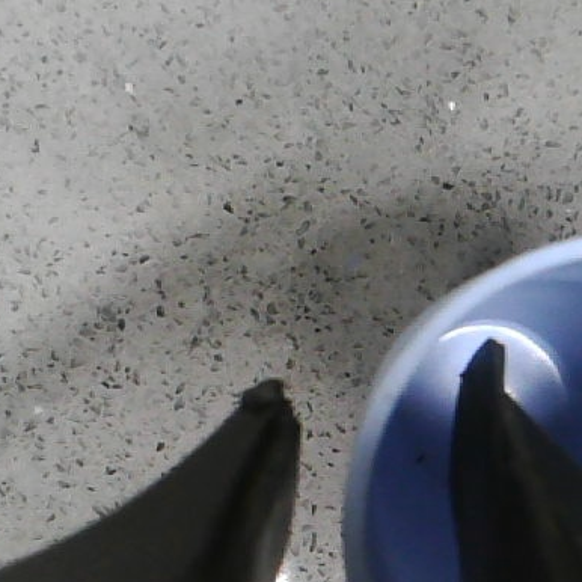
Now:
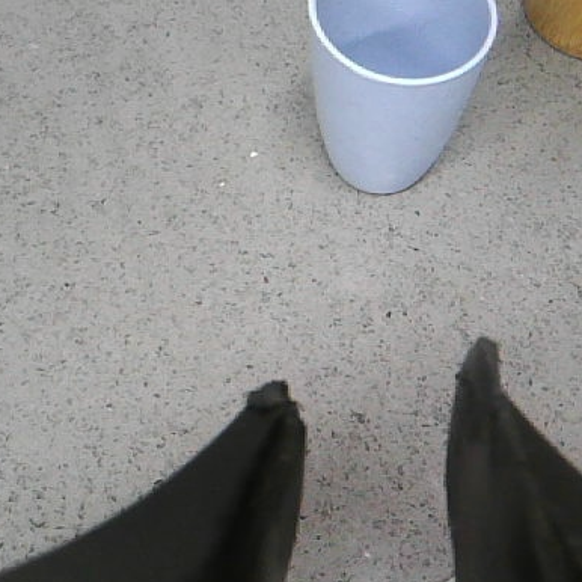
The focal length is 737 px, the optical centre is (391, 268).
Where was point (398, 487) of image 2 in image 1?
out of view
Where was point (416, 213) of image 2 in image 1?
hidden
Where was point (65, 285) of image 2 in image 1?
out of view
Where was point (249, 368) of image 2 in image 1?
out of view
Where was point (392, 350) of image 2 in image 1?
out of view
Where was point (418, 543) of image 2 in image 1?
out of view
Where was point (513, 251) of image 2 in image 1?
out of view
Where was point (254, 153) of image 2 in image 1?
hidden
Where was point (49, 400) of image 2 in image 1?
out of view
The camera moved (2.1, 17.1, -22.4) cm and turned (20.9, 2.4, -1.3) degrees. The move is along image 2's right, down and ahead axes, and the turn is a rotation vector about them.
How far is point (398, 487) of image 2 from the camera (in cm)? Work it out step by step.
In image 1: out of view, so can't triangulate
Estimated depth ≈ 32.4 cm
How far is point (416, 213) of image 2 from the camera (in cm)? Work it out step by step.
In image 1: hidden, so can't triangulate
Estimated depth ≈ 38.7 cm
